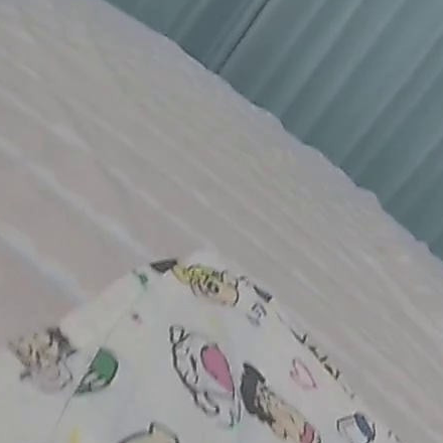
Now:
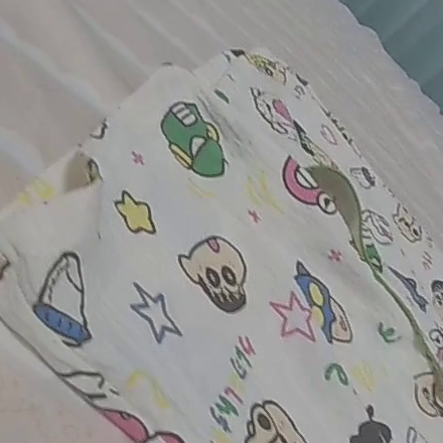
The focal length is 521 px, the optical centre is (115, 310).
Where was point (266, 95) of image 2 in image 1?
[194, 337]
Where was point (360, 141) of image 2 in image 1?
[356, 363]
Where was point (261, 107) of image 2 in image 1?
[182, 362]
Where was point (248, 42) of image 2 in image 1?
[187, 244]
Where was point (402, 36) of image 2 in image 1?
[405, 192]
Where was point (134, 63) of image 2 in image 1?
out of view
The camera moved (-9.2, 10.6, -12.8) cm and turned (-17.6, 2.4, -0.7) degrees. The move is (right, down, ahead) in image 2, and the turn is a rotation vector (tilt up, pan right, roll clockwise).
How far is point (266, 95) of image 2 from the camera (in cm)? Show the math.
In image 1: (194, 337)
Lens distortion: too large to triangulate
Depth by eye ≈ 40.2 cm
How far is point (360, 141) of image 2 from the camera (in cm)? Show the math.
In image 1: (356, 363)
Lens distortion: too large to triangulate
Depth by eye ≈ 53.0 cm
